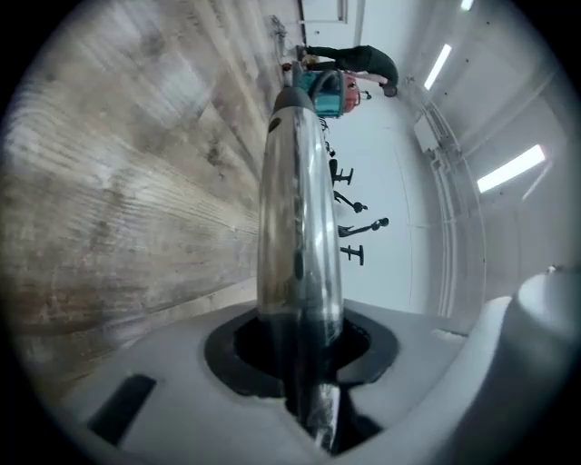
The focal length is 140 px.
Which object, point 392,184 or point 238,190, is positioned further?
point 392,184

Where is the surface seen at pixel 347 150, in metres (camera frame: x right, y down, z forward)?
(1.058, -1.633, 2.453)

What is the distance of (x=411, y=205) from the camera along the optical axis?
2199mm

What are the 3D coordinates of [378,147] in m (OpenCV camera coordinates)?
(1.763, -1.774, 2.399)

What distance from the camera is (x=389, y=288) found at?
2.069 metres

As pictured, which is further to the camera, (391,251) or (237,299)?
(391,251)

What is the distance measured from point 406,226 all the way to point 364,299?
1539 mm

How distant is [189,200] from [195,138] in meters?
0.083

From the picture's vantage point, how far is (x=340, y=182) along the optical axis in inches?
94.35

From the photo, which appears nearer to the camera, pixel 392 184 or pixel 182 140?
pixel 182 140

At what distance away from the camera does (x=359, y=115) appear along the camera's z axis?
8.306 feet

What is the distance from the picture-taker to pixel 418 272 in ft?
6.667

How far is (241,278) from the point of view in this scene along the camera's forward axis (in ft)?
0.923

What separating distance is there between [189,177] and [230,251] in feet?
0.477

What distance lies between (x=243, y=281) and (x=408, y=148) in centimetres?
394.2

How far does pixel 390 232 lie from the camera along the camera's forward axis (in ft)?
7.209

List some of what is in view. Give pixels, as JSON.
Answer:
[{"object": "tube", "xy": [295, 210]}]

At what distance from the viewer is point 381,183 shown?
7.586 ft
